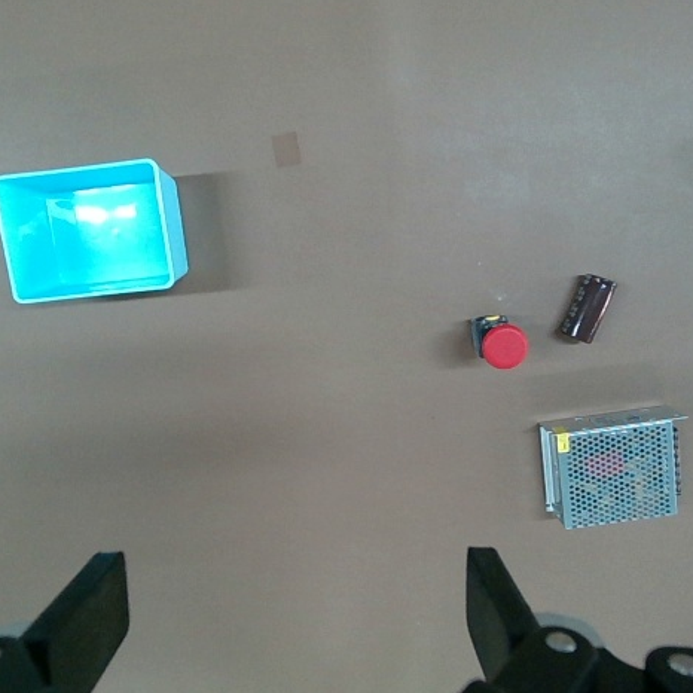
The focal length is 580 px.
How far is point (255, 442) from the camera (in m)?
0.589
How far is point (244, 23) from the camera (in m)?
0.519
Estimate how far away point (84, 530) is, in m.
0.611
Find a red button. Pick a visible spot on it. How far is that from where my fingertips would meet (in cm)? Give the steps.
Where the fingertips would meet: at (300, 563), depth ≈ 16.4 cm
Red button: at (504, 345), depth ≈ 49.1 cm
Forward = object depth − fingertip depth = 49.1 − 16.4 = 32.7 cm
Right of the fingertips ≈ 15.4 cm
Down from the fingertips ≈ -6.2 cm
Total distance = √(forward² + right² + down²) = √(32.7² + 15.4² + (-6.2)²) = 36.7 cm
